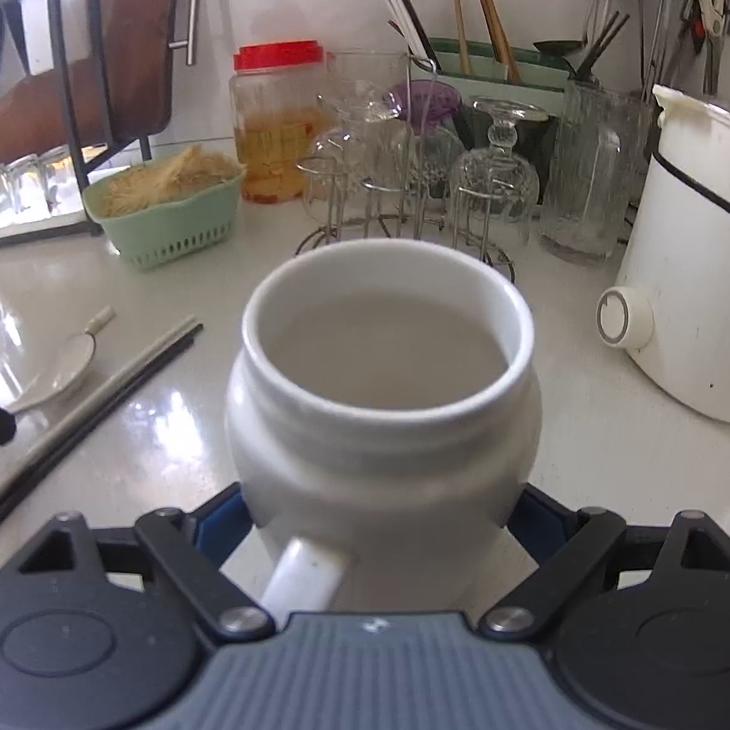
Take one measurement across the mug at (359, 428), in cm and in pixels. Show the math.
Actual span ≈ 6.6 cm
Edge pixels: (229, 439), (540, 413)
Span in the image = √((540 - 229)² + (439 - 413)²) = 312 px
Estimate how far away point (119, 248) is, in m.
0.316
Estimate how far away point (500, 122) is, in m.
0.275
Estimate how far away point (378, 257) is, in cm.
10.9
